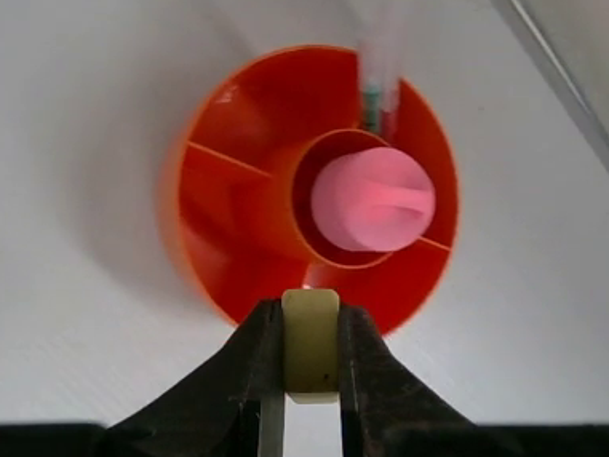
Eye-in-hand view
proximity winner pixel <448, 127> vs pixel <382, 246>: pixel <382, 246>
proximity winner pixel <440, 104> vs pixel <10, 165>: pixel <10, 165>
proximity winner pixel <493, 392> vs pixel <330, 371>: pixel <330, 371>
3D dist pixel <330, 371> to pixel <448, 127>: 33.7 cm
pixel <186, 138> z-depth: 27.2 cm
